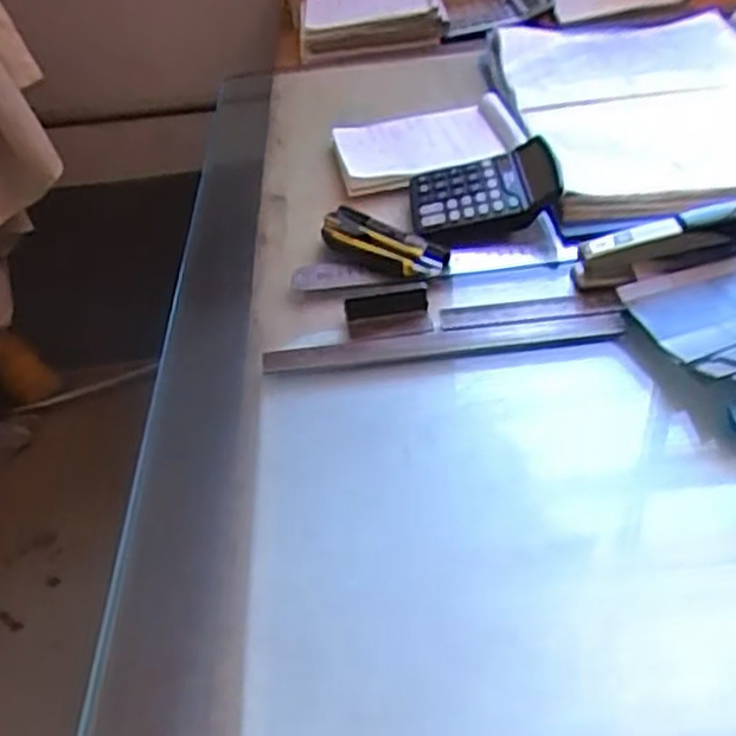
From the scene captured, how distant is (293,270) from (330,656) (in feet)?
1.284

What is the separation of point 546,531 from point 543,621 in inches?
2.55

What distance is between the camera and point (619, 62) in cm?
120.3

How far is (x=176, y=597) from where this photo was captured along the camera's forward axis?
0.527m

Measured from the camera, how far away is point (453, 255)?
77.4cm

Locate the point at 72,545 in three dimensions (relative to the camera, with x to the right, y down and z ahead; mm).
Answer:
(-576, 347, 1569)

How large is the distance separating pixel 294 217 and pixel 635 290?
1.256ft

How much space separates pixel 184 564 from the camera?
548 millimetres

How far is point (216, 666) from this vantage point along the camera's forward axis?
0.478 metres

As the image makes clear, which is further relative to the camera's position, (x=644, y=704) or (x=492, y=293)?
(x=492, y=293)

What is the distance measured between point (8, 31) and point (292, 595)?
127.6 centimetres

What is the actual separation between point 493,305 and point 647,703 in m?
0.363

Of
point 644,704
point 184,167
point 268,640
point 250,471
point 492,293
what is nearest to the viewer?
point 644,704

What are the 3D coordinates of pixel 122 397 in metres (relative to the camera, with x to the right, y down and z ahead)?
(-0.593, 0.071, 1.939)

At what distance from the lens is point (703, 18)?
1279 millimetres

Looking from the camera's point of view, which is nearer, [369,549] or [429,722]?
[429,722]

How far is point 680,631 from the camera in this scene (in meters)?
0.472

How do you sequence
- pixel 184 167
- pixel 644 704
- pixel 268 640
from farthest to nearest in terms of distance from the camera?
1. pixel 184 167
2. pixel 268 640
3. pixel 644 704

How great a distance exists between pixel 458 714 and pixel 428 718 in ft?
0.055

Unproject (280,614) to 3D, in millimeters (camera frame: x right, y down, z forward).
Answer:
(-55, 156, 511)

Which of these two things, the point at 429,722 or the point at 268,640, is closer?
the point at 429,722

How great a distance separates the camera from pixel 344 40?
1312mm

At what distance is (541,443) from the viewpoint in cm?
57.5
